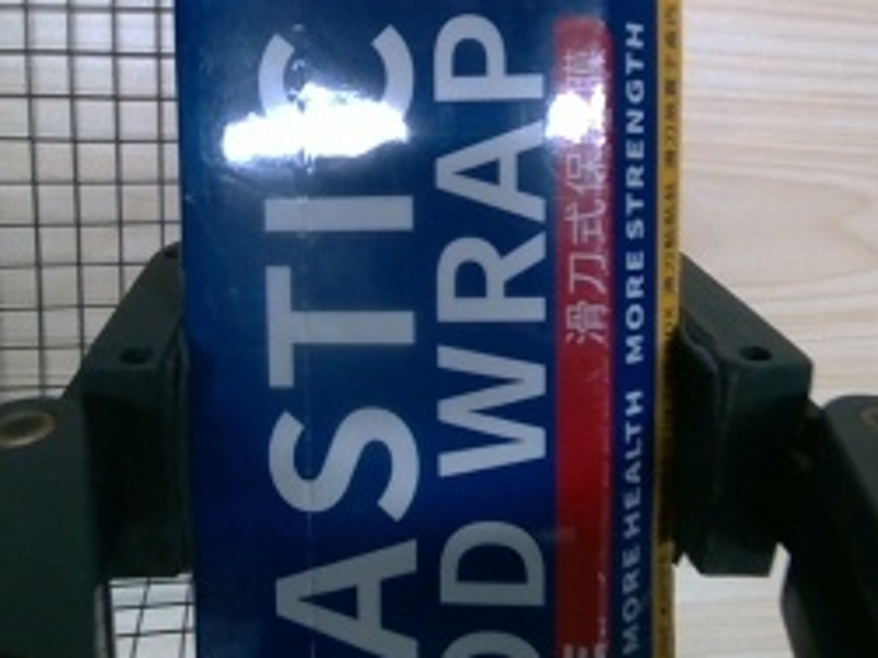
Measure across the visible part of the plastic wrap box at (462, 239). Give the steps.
Real size ≈ 4.6 cm
Opposite edges: (183, 245), (652, 236)
Size in the image = √((652 - 183)² + (245 - 236)²) = 469 px
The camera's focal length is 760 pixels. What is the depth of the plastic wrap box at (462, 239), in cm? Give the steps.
Distance from the camera = focal length × real size / size in the image = 760 × 4.6 / 469 = 7.5 cm
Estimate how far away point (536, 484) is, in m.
0.075
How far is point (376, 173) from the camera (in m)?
0.073
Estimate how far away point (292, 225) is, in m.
0.074
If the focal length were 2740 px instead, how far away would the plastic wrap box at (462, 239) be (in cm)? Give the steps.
Distance from the camera = focal length × real size / size in the image = 2740 × 4.6 / 469 = 26.9 cm
